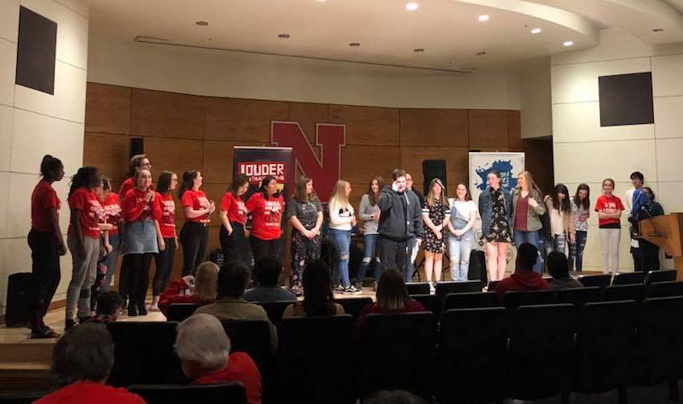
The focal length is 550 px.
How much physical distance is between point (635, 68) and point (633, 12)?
5.12 feet

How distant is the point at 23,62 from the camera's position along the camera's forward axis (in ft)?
18.6

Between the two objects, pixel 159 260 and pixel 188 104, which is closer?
pixel 159 260

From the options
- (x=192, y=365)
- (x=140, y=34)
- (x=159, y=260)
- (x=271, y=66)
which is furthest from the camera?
(x=271, y=66)

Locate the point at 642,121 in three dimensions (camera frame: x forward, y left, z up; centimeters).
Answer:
(870, -473, 126)

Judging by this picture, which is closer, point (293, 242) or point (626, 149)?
point (293, 242)

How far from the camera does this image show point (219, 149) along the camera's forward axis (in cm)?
927

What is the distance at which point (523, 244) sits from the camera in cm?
404

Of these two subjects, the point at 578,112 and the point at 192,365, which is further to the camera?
the point at 578,112

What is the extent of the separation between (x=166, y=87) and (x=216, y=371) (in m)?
7.65

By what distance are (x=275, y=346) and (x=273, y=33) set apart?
6262 mm

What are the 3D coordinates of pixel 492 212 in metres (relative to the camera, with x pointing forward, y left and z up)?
(6.84, -1.86, -0.13)

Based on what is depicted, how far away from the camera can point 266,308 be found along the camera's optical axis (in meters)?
3.35

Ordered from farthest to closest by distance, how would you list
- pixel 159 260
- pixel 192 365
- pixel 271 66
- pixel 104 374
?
pixel 271 66
pixel 159 260
pixel 192 365
pixel 104 374

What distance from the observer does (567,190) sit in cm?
832

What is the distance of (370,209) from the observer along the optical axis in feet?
23.5

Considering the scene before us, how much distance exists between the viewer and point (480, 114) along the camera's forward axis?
10.7 m

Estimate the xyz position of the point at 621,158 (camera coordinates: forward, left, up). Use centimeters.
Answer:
(882, -445, 69)

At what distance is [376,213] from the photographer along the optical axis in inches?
278

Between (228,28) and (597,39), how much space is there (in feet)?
19.0

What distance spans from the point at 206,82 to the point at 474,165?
16.2 ft

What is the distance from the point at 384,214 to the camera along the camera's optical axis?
6.38 meters

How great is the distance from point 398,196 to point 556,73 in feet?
15.6
